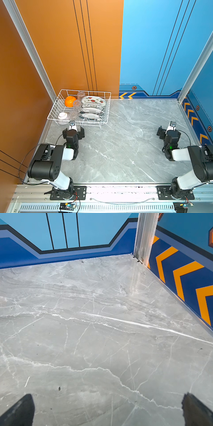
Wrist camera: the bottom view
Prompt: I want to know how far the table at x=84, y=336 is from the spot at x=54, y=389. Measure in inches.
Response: 3.2 inches

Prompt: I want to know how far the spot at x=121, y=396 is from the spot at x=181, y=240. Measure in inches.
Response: 13.7 inches

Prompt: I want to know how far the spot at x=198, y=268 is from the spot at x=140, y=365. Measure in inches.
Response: 9.8 inches

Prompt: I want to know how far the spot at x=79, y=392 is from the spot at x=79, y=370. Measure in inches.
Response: 1.0 inches

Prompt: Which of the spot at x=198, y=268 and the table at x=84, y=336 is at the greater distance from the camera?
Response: The spot at x=198, y=268

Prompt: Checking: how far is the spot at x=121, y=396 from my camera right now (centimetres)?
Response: 17.7 centimetres

